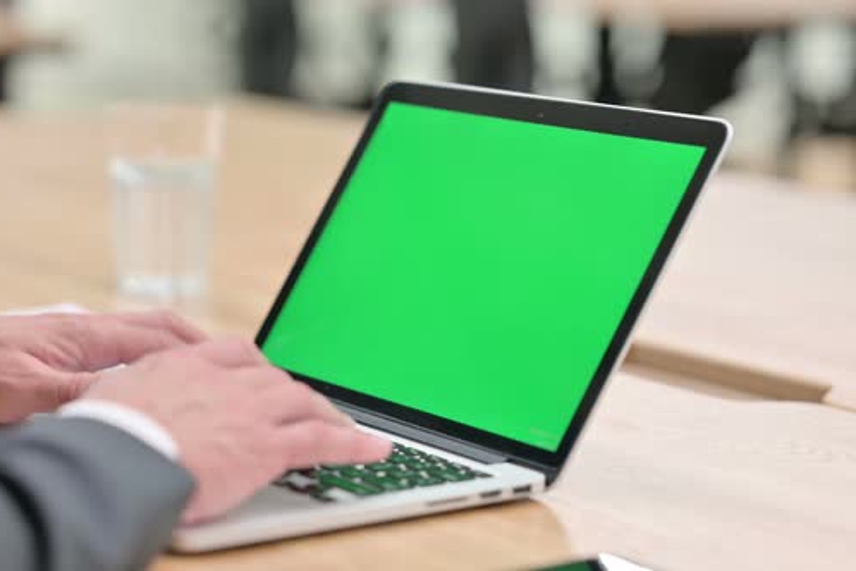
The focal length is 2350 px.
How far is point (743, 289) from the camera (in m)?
1.667
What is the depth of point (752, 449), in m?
1.265
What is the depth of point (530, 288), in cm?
123.4
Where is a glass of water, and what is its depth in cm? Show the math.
Position in the image: (164, 196)
Opposite edges: (160, 300), (165, 105)
Apparent span = √((165 - 160)² + (300 - 105)²) = 195 px
Physical span ≈ 13.6 cm
Distance from the camera = focal length · physical span / apparent span = 2350 · 13.6 / 195 = 163.9 cm
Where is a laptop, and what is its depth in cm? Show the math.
Position in the image: (471, 294)
Opposite edges: (224, 547), (626, 109)
Apparent span = √((626 - 224)² + (547 - 109)²) = 595 px
Physical span ≈ 31.5 cm
Distance from the camera = focal length · physical span / apparent span = 2350 · 31.5 / 595 = 124.4 cm
